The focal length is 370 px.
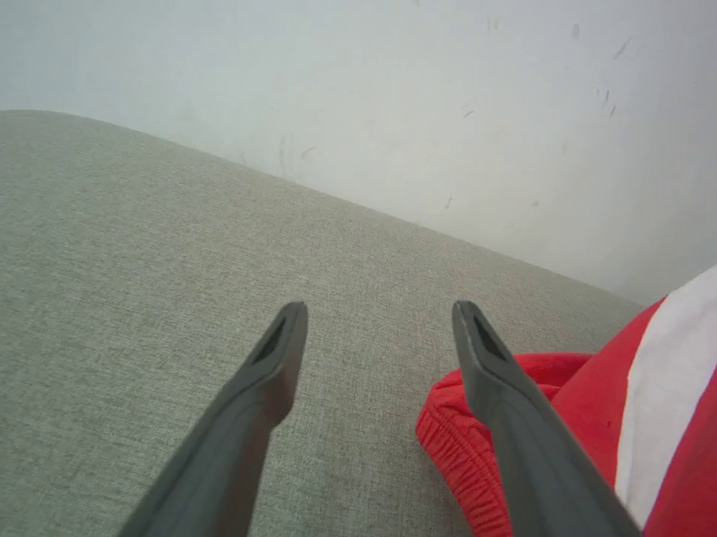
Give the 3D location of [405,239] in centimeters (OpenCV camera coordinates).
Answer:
(5.1, -3.1, 39.2)

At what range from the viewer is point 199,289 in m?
0.240

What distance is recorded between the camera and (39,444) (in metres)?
0.156

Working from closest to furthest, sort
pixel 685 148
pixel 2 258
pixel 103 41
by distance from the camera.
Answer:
pixel 2 258
pixel 685 148
pixel 103 41

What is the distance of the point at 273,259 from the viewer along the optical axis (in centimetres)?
28.7

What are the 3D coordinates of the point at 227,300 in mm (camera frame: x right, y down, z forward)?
(-83, 21, 240)

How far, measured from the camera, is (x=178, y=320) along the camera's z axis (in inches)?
8.61

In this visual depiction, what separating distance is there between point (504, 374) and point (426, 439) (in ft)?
0.426

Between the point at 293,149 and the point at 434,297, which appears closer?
the point at 434,297

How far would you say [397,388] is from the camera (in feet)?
0.707

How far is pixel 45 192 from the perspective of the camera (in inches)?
11.37

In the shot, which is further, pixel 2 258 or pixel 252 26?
pixel 252 26

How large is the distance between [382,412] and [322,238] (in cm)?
18.0

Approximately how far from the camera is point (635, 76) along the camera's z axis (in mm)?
441

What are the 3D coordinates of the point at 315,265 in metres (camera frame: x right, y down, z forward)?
(-0.034, -0.002, 0.295)

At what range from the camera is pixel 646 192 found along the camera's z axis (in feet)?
1.686

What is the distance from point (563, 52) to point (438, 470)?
20.16 inches

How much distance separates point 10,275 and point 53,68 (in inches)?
20.66

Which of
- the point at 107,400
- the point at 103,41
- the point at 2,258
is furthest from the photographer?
the point at 103,41

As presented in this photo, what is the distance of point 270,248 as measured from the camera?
298 millimetres

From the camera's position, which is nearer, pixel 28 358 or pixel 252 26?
pixel 28 358

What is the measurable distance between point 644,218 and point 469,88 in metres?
0.348

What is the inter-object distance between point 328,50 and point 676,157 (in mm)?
513
